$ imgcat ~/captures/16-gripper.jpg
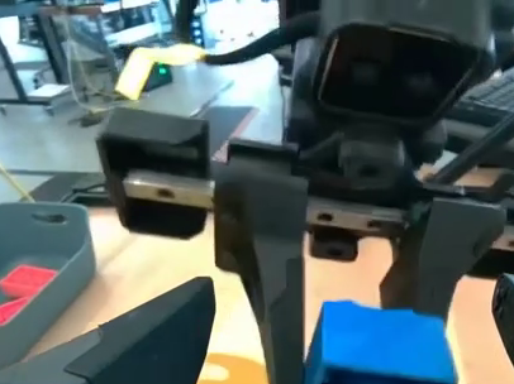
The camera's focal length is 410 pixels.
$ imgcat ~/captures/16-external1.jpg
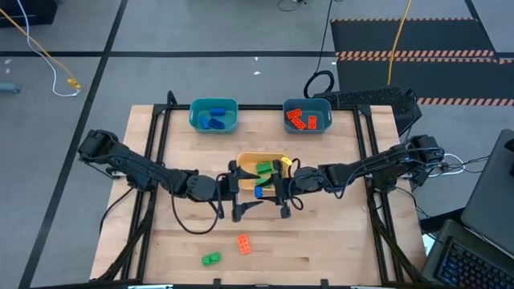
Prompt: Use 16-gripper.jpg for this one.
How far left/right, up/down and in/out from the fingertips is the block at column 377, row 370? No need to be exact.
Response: Right: 0.00 meters, down: 0.01 meters, back: 0.02 meters.

